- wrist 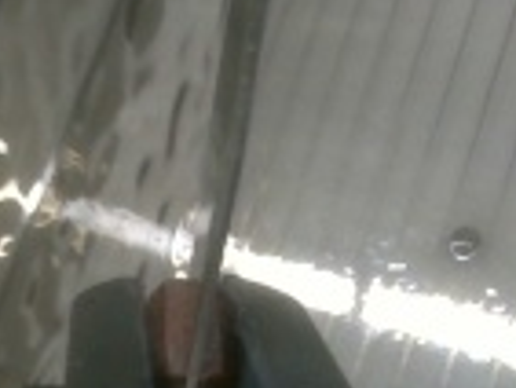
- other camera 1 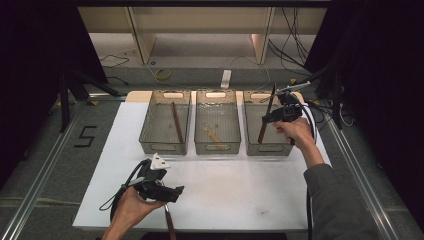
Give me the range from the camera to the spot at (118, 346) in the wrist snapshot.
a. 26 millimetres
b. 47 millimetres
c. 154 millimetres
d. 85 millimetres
d
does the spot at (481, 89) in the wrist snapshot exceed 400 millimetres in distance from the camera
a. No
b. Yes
a
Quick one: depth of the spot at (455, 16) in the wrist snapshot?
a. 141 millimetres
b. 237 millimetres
b
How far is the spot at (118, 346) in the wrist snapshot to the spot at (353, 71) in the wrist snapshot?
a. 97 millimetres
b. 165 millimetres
b
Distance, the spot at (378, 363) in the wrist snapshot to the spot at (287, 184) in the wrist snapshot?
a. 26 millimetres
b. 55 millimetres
b
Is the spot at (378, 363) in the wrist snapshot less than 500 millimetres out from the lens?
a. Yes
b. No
a
